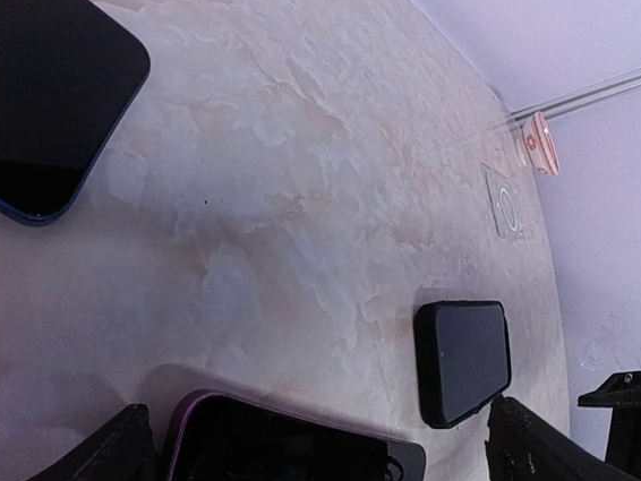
A string stretched from point x=393, y=277 to point x=342, y=26 would measure six inches.
The camera's distance to point x=342, y=26 comes out to nine inches.
Checking point x=522, y=49 against point x=393, y=277, the one with less depth is point x=393, y=277.
The vector from point x=471, y=57 to point x=522, y=49 has a length of four inches.
The z-distance from the camera to point x=608, y=410 is twenty-five inches.
